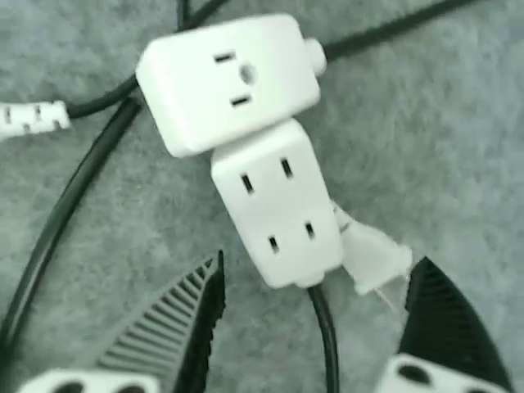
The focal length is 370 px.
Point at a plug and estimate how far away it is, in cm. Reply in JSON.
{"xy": [217, 83], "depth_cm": 10.2}
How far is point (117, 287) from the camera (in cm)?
12.4
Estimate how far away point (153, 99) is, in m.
0.103
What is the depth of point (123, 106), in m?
0.116
